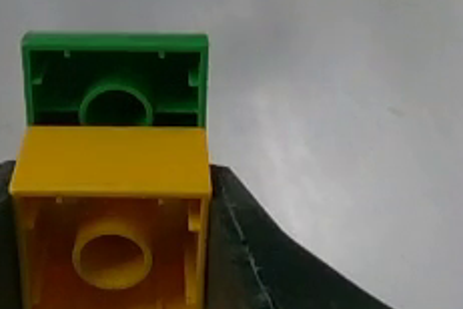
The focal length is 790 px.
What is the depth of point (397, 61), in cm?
40.0
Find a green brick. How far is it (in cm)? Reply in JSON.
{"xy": [85, 77], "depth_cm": 14.7}
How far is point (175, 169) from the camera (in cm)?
12.8
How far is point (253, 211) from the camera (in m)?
0.12
